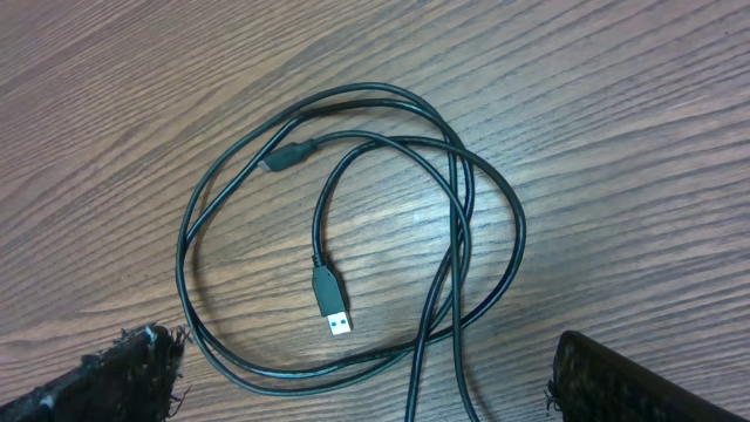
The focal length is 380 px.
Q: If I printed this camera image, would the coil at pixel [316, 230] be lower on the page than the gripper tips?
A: No
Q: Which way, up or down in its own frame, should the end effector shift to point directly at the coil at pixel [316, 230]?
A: Down
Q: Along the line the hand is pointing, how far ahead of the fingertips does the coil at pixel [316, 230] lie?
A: Approximately 130 mm
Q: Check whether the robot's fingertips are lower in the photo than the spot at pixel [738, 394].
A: No
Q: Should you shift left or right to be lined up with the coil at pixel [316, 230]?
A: Left
